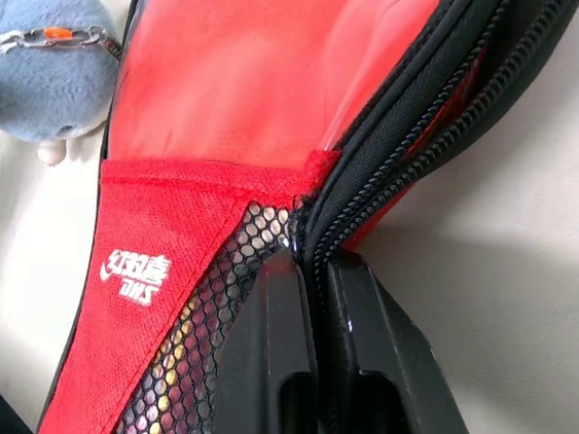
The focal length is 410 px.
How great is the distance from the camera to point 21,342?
0.724 feet

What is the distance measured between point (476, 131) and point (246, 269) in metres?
0.06

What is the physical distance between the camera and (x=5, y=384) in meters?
0.21

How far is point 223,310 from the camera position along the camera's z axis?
0.318ft

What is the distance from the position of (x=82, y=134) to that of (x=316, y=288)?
0.632 ft

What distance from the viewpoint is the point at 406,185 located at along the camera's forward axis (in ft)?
0.26

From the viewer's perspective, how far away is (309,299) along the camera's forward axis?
0.08 metres

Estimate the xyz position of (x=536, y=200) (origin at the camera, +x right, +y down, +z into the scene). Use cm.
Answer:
(5.9, -0.4, 9.9)

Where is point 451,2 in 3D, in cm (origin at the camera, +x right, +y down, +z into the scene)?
(2.9, -3.9, 7.4)

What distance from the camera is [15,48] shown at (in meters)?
0.18

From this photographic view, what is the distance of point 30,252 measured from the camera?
24.8 cm

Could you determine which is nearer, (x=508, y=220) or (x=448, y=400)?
(x=448, y=400)

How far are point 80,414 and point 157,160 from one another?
80 mm

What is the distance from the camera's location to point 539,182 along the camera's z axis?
0.324 ft

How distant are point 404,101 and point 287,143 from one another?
39 mm

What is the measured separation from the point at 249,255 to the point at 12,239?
24.5 cm

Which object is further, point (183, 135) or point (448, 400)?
point (183, 135)

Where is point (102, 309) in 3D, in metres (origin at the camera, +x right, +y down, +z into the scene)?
(-0.058, 0.028, 0.120)

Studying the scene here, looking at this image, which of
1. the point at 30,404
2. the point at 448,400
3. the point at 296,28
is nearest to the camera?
the point at 448,400

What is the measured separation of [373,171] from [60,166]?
23.9 cm

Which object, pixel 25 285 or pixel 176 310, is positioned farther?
pixel 25 285

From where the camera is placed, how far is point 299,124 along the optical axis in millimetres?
109

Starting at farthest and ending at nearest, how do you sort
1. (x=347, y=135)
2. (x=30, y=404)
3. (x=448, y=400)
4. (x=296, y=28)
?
(x=30, y=404)
(x=296, y=28)
(x=347, y=135)
(x=448, y=400)
